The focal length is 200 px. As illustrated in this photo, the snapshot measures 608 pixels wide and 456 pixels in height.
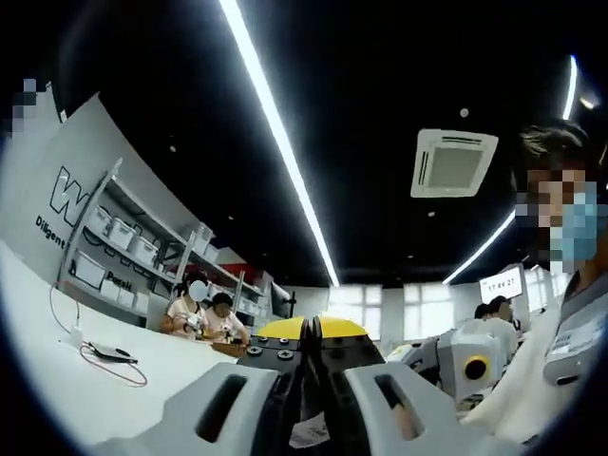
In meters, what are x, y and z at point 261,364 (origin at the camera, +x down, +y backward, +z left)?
(0.053, -0.065, 0.018)

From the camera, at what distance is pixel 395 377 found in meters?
0.049

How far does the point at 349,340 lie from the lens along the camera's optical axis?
8.1cm

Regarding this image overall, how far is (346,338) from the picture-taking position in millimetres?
83

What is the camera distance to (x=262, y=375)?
0.052 metres

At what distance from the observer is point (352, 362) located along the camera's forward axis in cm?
6.5

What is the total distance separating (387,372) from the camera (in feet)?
0.169

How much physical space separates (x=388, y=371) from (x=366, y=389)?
0.011m

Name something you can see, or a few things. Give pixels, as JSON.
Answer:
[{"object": "white bench", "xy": [57, 351]}, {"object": "red cable", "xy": [124, 377]}]

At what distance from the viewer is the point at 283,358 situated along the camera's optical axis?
0.223 ft

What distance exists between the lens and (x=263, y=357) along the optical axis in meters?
0.070

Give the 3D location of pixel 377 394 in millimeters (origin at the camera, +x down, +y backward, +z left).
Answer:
(51, -43, -21)
